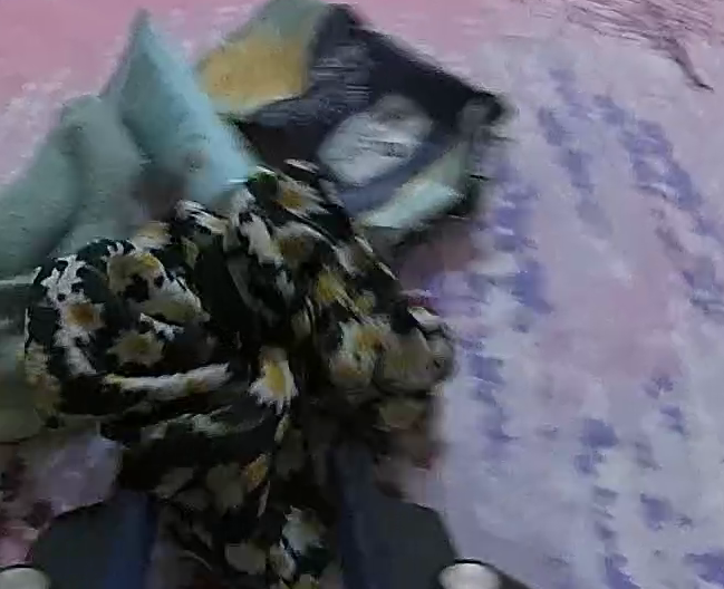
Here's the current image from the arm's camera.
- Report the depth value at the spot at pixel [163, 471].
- 0.107 m
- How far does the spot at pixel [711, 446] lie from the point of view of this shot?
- 0.142 m
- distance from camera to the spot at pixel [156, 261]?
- 0.113 m
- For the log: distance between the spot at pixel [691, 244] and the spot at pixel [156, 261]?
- 0.144 m
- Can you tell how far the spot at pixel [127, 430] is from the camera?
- 0.107 m
